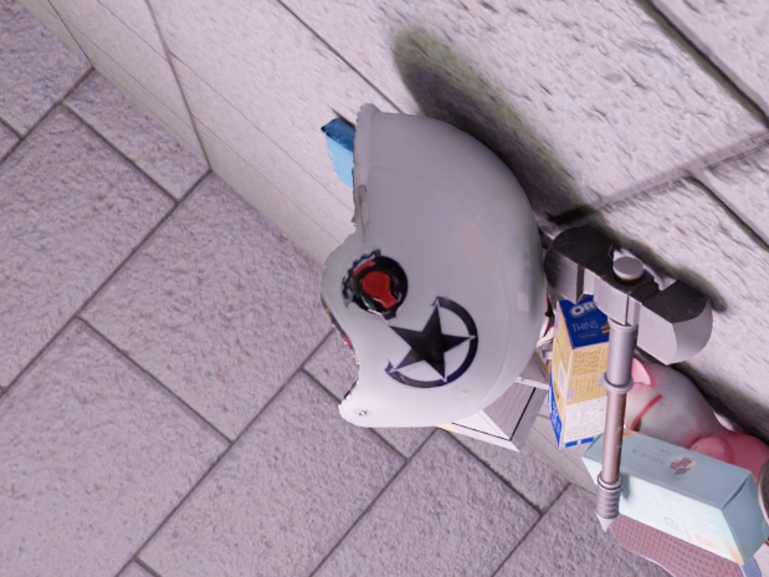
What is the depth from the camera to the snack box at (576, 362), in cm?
109.1
